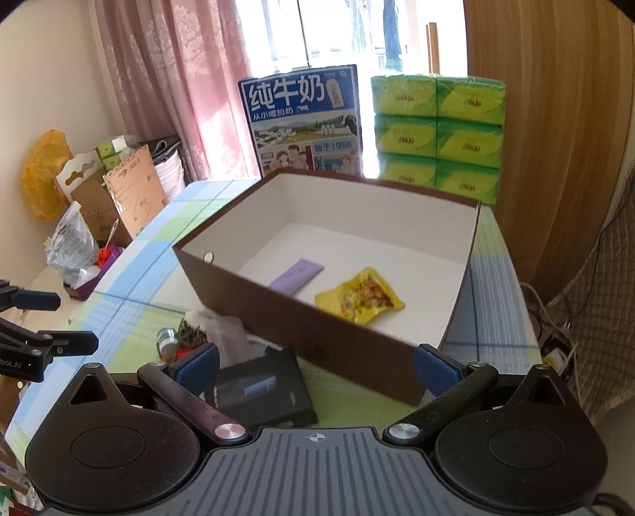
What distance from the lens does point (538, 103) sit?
443mm

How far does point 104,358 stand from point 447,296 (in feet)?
1.792

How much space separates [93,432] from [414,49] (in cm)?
209.3

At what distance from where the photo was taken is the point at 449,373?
96 mm

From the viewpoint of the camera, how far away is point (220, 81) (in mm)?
1307

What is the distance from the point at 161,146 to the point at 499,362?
1735 millimetres

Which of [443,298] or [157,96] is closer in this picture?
[443,298]

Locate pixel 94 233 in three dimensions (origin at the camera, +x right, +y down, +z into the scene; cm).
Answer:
(-107.8, -20.1, 113.3)

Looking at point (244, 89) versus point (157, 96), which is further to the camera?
point (157, 96)

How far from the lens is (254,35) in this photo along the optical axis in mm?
1132

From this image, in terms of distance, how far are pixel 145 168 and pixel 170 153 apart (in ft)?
0.744

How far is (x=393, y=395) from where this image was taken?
0.291m

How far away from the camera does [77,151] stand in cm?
135.4

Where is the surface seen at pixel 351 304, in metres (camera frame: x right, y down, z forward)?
(0.046, 0.039, 0.389)

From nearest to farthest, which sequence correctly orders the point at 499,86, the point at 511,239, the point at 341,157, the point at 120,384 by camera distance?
1. the point at 120,384
2. the point at 499,86
3. the point at 341,157
4. the point at 511,239

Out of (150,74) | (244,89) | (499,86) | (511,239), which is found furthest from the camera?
(150,74)

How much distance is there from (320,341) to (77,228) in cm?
127.1

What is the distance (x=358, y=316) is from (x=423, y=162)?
0.367 m

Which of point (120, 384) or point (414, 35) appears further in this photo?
point (414, 35)

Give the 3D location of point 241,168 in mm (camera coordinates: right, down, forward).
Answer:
(-453, -646, 1681)

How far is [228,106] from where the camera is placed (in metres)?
1.408

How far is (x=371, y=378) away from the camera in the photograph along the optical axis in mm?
292

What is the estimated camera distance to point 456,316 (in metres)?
0.363
